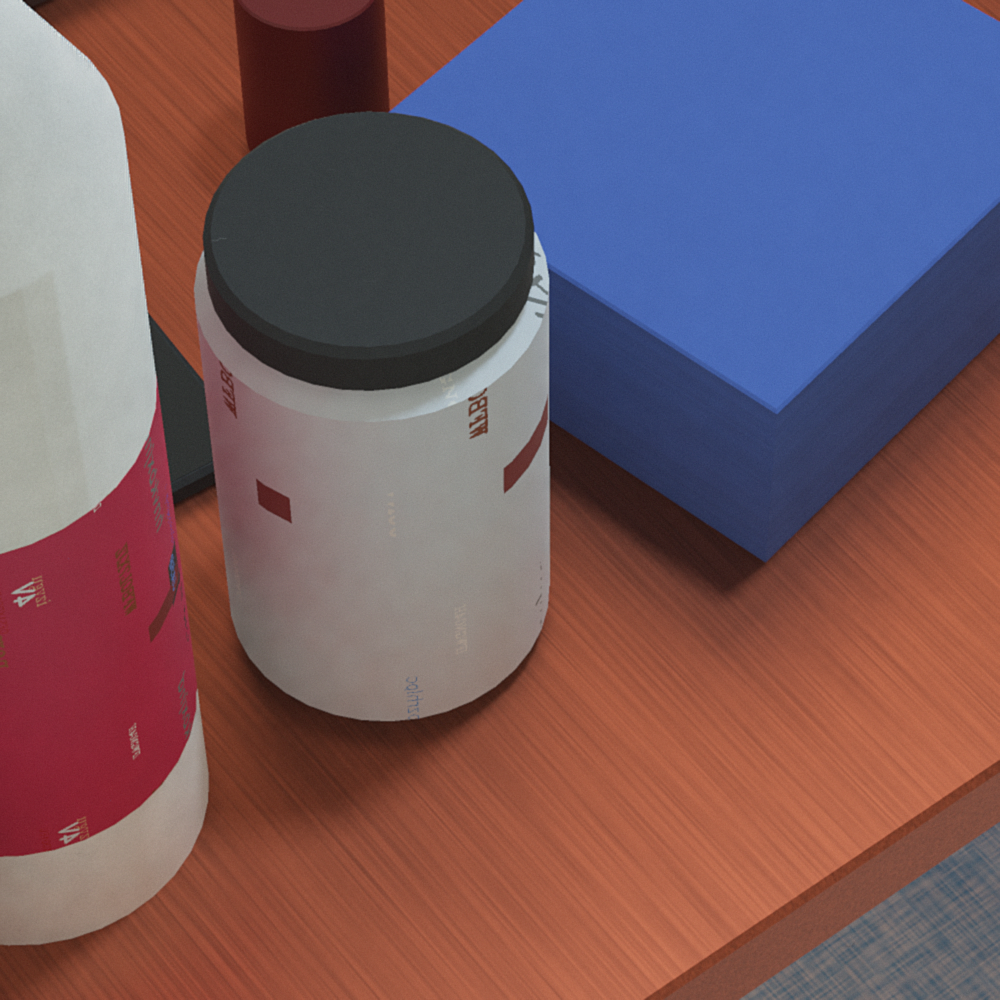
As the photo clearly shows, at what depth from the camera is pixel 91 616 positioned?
0.811 m

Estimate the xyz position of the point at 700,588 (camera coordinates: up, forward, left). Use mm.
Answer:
(-23, 964, -52)

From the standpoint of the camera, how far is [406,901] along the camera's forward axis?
90.7cm

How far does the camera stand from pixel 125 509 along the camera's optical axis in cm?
79.9

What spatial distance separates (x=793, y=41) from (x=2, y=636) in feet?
1.019

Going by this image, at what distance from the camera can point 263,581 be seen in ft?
2.971

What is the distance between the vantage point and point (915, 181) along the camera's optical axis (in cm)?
96.6

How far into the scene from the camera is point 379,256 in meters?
0.842

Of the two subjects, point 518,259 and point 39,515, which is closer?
point 39,515

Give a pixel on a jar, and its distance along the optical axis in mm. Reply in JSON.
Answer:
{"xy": [378, 412], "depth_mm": 838}

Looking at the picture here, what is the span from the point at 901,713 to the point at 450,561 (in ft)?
0.431

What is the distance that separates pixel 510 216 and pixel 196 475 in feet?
0.542

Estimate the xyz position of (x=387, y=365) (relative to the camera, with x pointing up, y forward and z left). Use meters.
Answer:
(0.030, 0.828, 0.025)

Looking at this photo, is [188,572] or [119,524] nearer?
[119,524]

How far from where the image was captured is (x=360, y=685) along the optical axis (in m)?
0.921

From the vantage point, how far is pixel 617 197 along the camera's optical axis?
0.963 m

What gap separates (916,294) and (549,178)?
100 mm

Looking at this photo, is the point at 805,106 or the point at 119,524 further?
the point at 805,106
